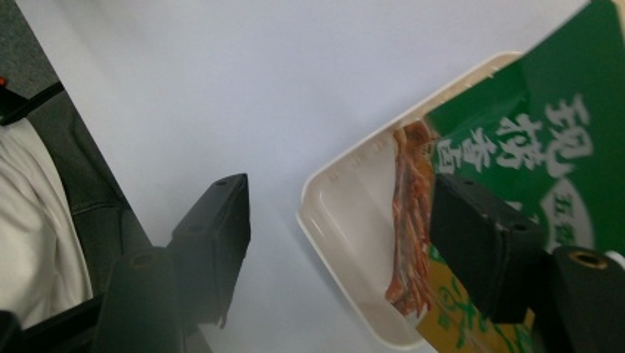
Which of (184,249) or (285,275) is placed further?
(285,275)

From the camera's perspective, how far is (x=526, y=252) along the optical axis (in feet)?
0.221

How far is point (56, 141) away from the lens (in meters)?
0.444

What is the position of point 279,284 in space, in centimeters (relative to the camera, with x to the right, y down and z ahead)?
(-3.2, 10.7, 31.6)

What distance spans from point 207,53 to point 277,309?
0.271 metres

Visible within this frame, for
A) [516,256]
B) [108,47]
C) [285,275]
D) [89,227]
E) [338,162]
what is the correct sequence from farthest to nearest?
1. [89,227]
2. [108,47]
3. [285,275]
4. [338,162]
5. [516,256]

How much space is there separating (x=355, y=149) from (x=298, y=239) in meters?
0.105

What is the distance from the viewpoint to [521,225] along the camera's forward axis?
69mm

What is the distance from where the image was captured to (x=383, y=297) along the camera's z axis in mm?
298

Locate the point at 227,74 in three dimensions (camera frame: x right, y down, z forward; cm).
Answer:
(-8.7, -10.5, 33.0)

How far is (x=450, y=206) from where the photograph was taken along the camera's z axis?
0.091 metres

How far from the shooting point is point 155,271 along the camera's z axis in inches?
2.45

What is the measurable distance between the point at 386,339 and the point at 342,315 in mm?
87

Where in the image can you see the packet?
(547, 124)

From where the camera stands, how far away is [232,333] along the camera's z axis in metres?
0.318

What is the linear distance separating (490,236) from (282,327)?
0.286 m

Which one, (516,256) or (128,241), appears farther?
(128,241)

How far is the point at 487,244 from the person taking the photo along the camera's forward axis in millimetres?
73
